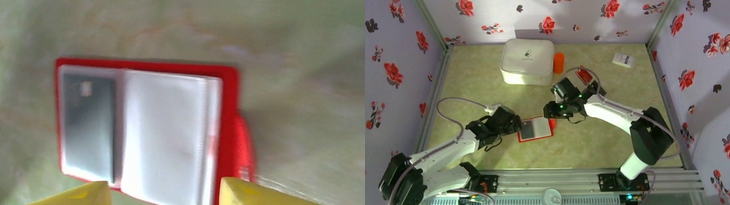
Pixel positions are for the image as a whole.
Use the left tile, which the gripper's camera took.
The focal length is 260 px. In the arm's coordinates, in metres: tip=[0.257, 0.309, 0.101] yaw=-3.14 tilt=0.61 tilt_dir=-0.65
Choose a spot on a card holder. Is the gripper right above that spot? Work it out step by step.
Card holder: pixel (145, 136)
Where the gripper would land: (229, 135)
Error right in the image ≈ -0.060 m
Error up in the image ≈ -0.005 m
Image right, in the arm's axes = (cos(yaw), sin(yaw)) = (cos(-3.14), sin(-3.14)) = (-1.000, -0.002)
Image up, in the arm's axes = (-sin(yaw), cos(yaw)) = (0.002, -1.000)
Move = error right × image right + error up × image up = -0.060 × (-1.000, -0.002) + (-0.005) × (0.002, -1.000) = (0.060, 0.005) m
Target = tip + move = (0.257, 0.309) + (0.060, 0.005) = (0.317, 0.314) m
Length of the move = √(0.060² + 0.005²) = 0.060 m
Lined up (within 0.02 m)? 0.060 ≥ 0.02, so no
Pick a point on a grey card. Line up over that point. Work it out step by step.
Grey card: pixel (86, 124)
Where the gripper would land: (229, 135)
Error right in the image ≈ -0.119 m
Error up in the image ≈ -0.001 m
Image right, in the arm's axes = (cos(yaw), sin(yaw)) = (cos(-3.14), sin(-3.14)) = (-1.000, -0.002)
Image up, in the arm's axes = (-sin(yaw), cos(yaw)) = (0.002, -1.000)
Move = error right × image right + error up × image up = -0.119 × (-1.000, -0.002) + (-0.001) × (0.002, -1.000) = (0.119, 0.001) m
Target = tip + move = (0.257, 0.309) + (0.119, 0.001) = (0.376, 0.310) m
Length of the move = √(0.119² + 0.001²) = 0.119 m
Lined up to begin with (within 0.02 m)? 0.119 ≥ 0.02, so no
